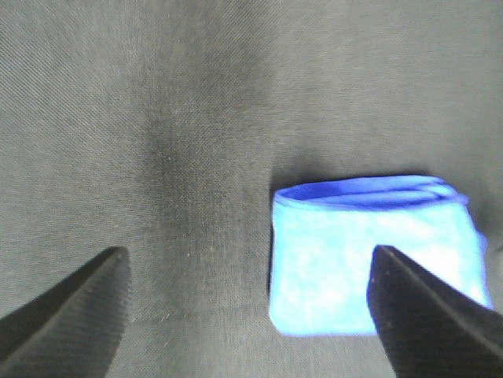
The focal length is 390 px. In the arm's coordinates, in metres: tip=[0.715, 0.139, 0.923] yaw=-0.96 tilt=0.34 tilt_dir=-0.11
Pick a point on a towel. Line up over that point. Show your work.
Towel: pixel (328, 224)
Where the gripper would land: (190, 184)
Error right in the image ≈ 0.101 m
Error up in the image ≈ -0.027 m
Image right, in the arm's axes = (cos(yaw), sin(yaw)) = (cos(-0.96), sin(-0.96)) = (0.574, -0.819)
Image up, in the arm's axes = (-sin(yaw), cos(yaw)) = (0.819, 0.574)
Move = error right × image right + error up × image up = 0.101 × (0.574, -0.819) + (-0.027) × (0.819, 0.574) = (0.036, -0.098) m
New position = tip + move = (0.715, 0.139) + (0.036, -0.098) = (0.751, 0.041) m
Length of the move = √(0.036² + (-0.098)²) = 0.104 m
Lined up before the move (within 0.02 m)? 0.104 ≥ 0.02, so no
